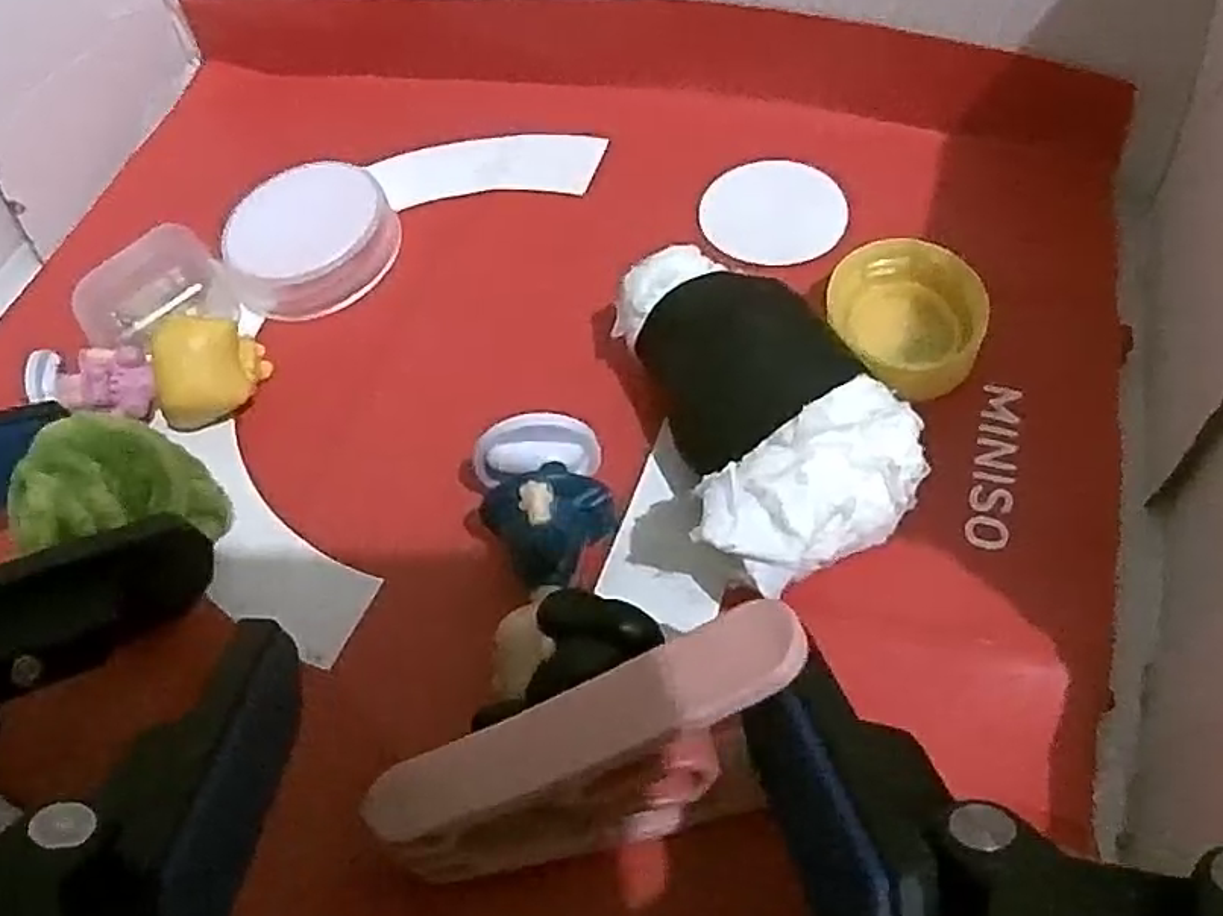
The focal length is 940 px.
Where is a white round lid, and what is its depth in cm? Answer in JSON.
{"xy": [298, 225], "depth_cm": 19.9}
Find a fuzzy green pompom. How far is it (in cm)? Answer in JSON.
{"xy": [96, 470], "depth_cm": 15.1}
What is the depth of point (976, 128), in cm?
18.8
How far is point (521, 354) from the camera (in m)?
0.184
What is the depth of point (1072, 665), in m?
0.122
